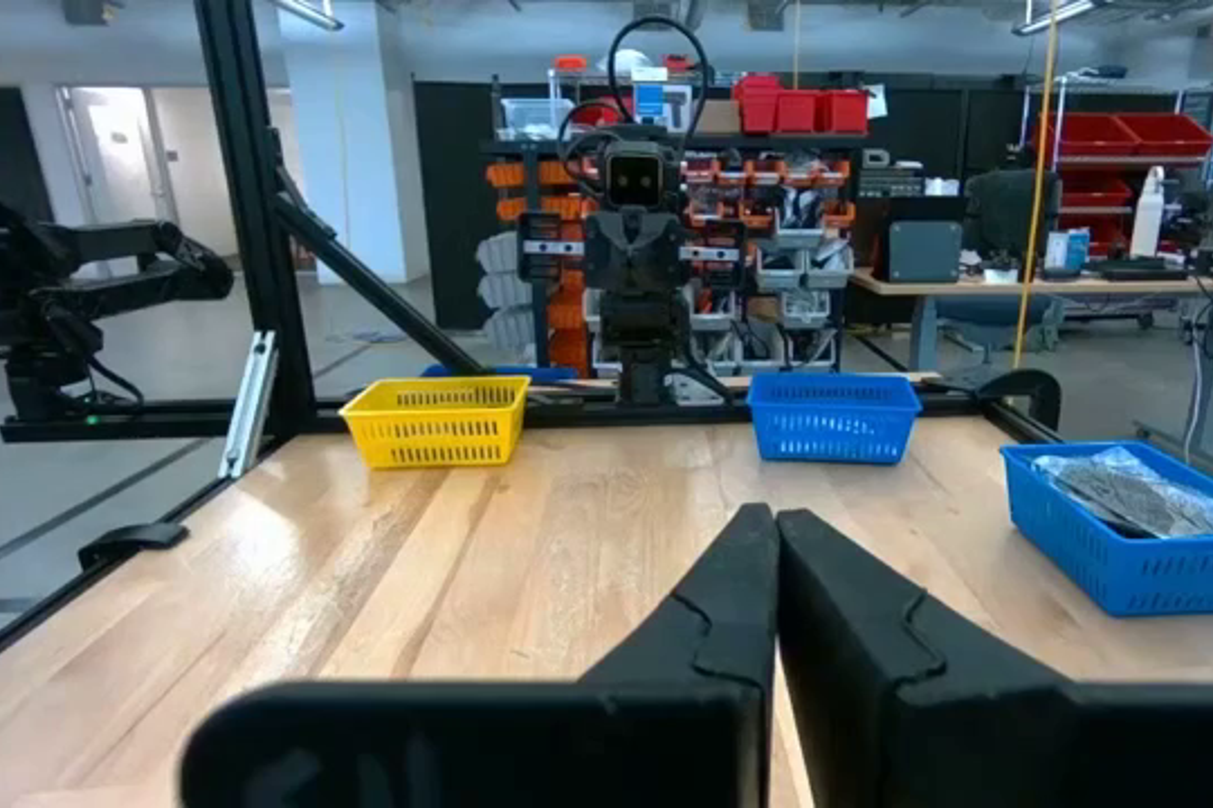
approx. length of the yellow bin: 0.15 metres
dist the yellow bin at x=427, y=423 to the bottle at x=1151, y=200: 2.95 metres
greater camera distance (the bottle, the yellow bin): the bottle
